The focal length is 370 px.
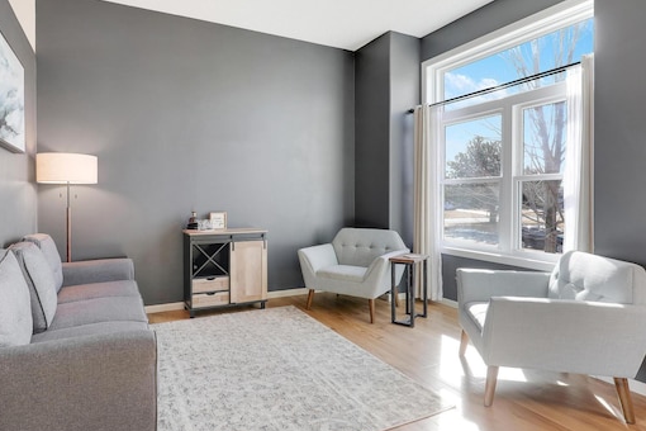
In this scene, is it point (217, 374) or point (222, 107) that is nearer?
point (217, 374)

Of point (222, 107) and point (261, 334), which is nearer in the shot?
point (261, 334)

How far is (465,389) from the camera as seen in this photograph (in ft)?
7.71

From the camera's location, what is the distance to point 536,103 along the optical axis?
11.0 feet

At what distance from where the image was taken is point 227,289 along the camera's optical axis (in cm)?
369

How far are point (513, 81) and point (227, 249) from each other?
3090mm

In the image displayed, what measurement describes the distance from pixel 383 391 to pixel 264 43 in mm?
3743

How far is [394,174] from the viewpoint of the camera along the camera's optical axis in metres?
4.32

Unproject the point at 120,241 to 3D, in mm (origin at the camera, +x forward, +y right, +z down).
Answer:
(3490, -2005, 256)

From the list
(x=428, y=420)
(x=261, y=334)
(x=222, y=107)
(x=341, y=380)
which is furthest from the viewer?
(x=222, y=107)

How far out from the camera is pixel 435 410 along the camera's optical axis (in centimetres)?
210

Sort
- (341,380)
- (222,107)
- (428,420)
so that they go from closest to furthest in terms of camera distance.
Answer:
(428,420) → (341,380) → (222,107)

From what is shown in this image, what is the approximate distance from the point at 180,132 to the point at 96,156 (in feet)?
2.75

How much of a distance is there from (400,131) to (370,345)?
247cm

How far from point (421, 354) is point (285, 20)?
347 centimetres

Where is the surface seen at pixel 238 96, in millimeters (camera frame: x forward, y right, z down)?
(4059, -959, -1339)

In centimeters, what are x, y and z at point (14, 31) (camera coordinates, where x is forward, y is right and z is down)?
(252, -230, -137)

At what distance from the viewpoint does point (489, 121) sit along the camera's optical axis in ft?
12.4

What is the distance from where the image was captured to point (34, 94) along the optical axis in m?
3.04

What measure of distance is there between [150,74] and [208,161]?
3.43ft

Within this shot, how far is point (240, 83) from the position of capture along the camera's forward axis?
405 cm

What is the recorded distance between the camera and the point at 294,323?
11.3ft

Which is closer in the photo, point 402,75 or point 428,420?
point 428,420
